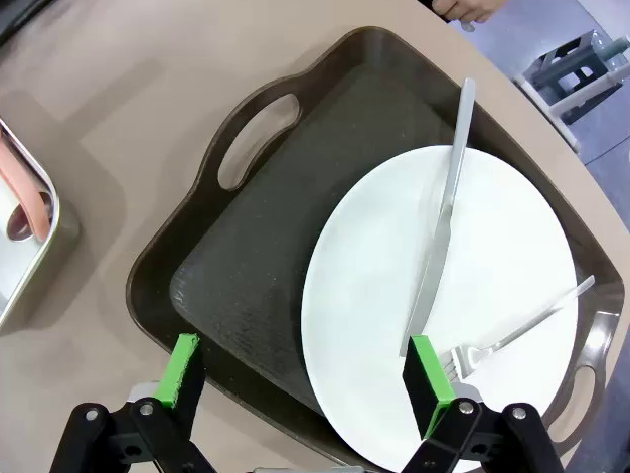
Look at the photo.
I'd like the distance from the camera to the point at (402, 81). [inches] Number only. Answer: 11.2
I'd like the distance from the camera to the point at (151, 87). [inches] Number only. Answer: 9.6
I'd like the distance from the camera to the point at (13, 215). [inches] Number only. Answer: 6.8
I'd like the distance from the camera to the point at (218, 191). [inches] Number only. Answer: 9.4
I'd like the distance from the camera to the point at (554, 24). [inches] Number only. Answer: 61.1
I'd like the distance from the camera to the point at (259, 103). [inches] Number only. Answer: 9.6
